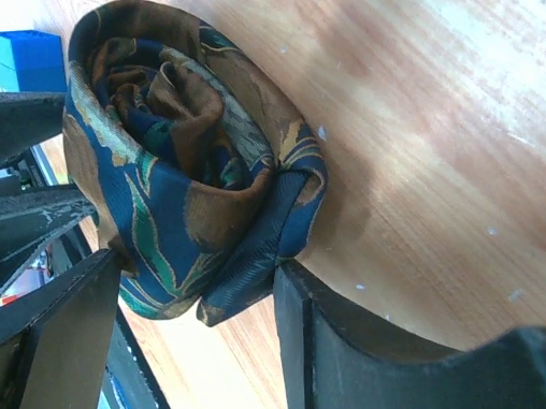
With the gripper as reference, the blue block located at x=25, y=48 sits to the left.
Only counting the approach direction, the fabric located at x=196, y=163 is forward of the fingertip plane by 1.5 cm.
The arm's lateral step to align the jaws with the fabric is 0.1 cm right.
